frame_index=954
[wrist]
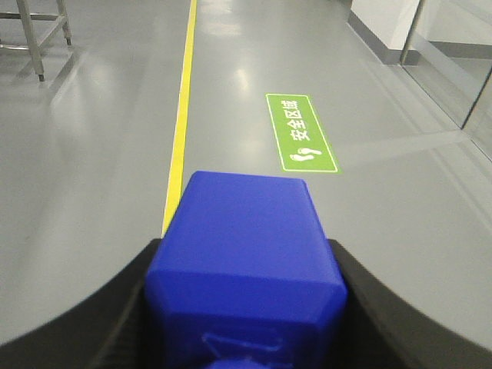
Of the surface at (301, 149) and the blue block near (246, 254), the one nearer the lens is the blue block near (246, 254).
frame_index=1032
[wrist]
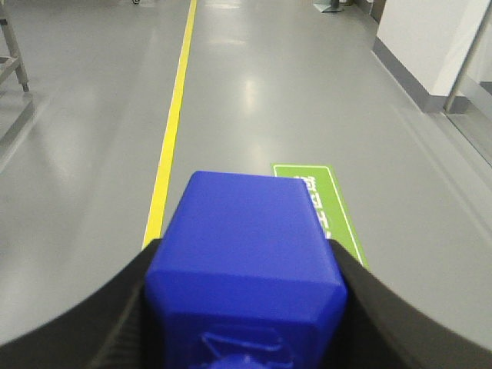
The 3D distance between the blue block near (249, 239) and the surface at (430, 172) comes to 1.98 metres.
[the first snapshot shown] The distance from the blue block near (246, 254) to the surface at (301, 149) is 1.85 metres.
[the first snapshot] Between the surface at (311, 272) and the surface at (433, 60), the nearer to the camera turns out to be the surface at (311, 272).
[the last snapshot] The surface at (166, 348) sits 0.08 metres from the camera.
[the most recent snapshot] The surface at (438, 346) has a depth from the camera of 0.07 metres.
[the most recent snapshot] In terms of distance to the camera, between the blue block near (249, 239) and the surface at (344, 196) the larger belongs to the surface at (344, 196).
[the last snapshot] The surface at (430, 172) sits 1.86 metres from the camera.
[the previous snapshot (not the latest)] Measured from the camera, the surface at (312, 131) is 2.08 metres away.
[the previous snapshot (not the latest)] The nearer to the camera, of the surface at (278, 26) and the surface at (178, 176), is the surface at (178, 176).
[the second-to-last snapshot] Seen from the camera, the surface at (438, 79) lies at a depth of 2.59 metres.
